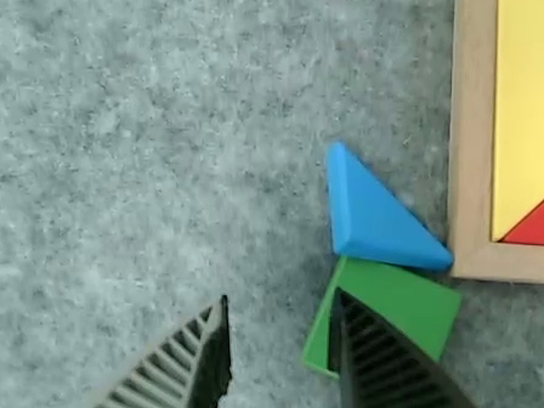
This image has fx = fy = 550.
The estimated distance from the point at (436,282) to the small blue triangle at (375,224) is 0.029 metres.
Of the small blue triangle at (375,224) and the point at (346,18), the lower depth value goes to the small blue triangle at (375,224).
In camera coordinates, the point at (79,106) has a depth of 0.172 metres.
Seen from the camera, the point at (419,149) lies at a depth of 0.167 metres.
The estimated depth of the point at (321,117) from the camera is 0.169 metres.
Straight-line distance, the point at (79,106) to the point at (159,270): 0.056 metres.
A string stretched from the point at (244,323) to the point at (419,149) would measure 0.074 metres.
